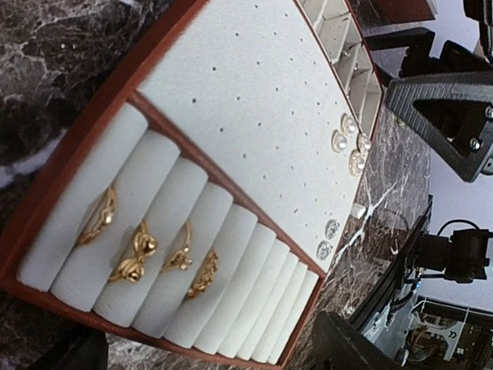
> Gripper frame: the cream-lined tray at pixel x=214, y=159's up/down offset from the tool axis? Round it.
2 in up
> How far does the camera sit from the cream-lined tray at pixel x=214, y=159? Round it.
4 in
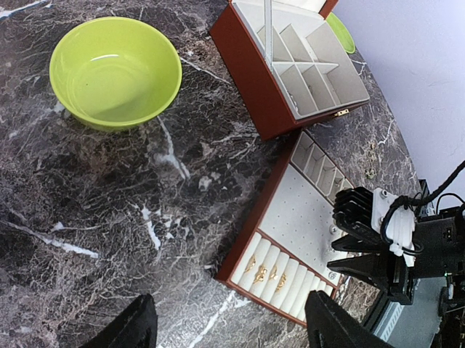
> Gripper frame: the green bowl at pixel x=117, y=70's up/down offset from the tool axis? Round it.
4 in up
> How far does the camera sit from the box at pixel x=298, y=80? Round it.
12 in
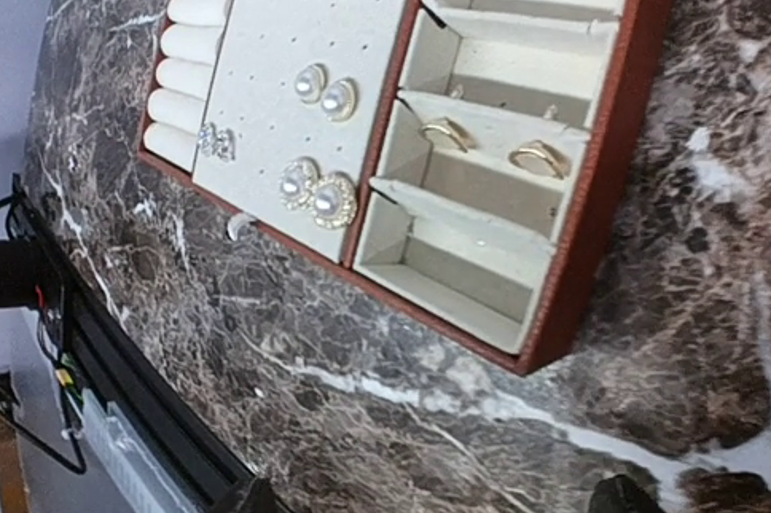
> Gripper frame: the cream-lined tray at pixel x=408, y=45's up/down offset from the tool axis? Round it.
3 in up
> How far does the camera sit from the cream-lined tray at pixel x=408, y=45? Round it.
5 in
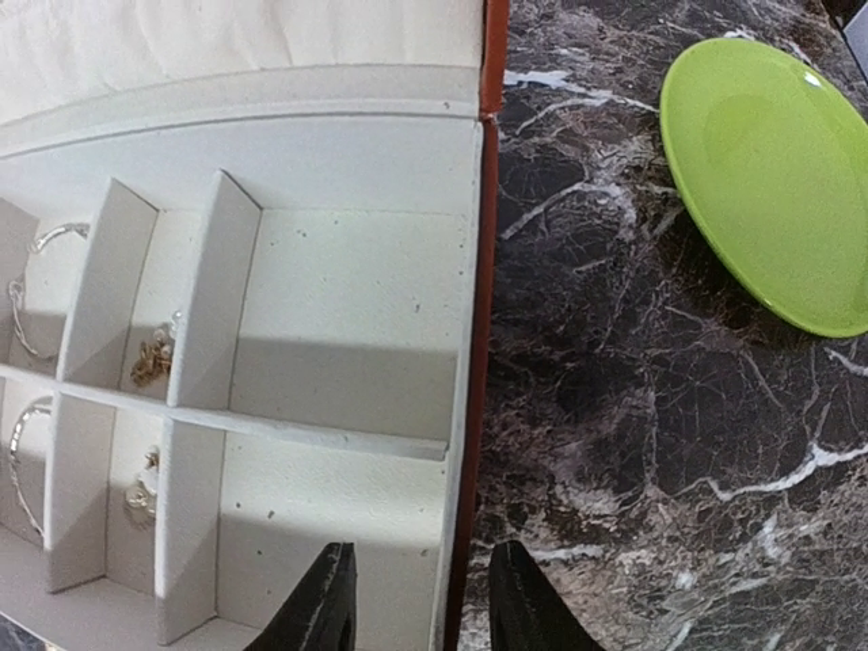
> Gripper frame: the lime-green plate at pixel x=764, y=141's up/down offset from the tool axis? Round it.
4 in up
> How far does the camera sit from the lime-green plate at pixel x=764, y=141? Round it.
6 in
